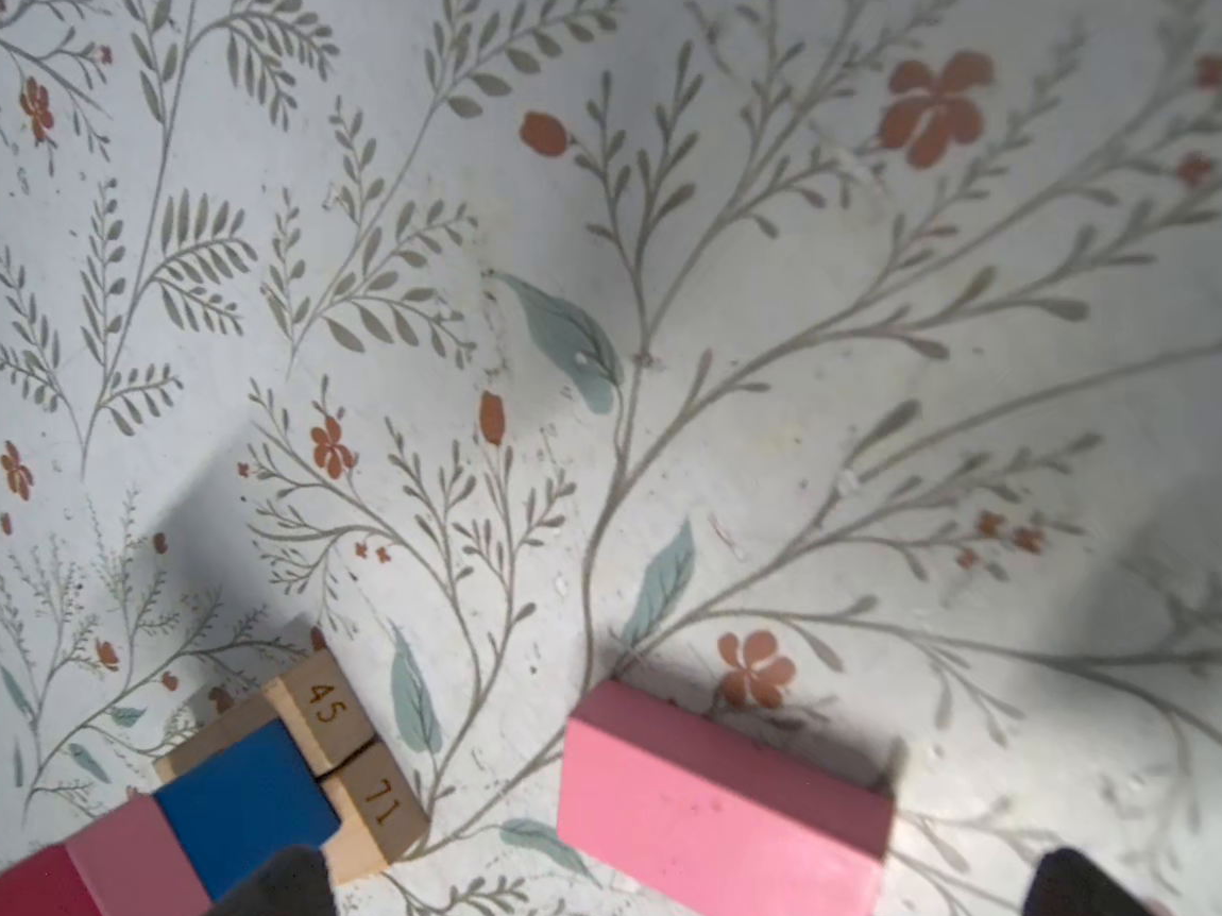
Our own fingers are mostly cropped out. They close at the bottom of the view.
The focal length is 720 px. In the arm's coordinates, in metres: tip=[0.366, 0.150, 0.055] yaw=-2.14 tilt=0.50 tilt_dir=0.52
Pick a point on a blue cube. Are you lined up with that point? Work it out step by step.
Blue cube: pixel (245, 807)
Spot straight below the gripper: (777, 712)
Gap right in the image ≈ -0.112 m
Gap up in the image ≈ -0.033 m
Image right, in the arm's axes = (cos(yaw), sin(yaw)) = (cos(-2.14), sin(-2.14)) = (-0.539, -0.842)
Image up, in the arm's axes = (-sin(yaw), cos(yaw)) = (0.842, -0.539)
Move = gap right * image right + gap up * image up = -0.112 * (-0.539, -0.842) + (-0.033) * (0.842, -0.539) = (0.033, 0.112) m
New position = tip + move = (0.366, 0.150) + (0.033, 0.112) = (0.399, 0.262) m
Length of the move = sqrt(0.033^2 + 0.112^2) = 0.117 m
Lined up (within 0.02 m)? 0.117 >= 0.02, so no
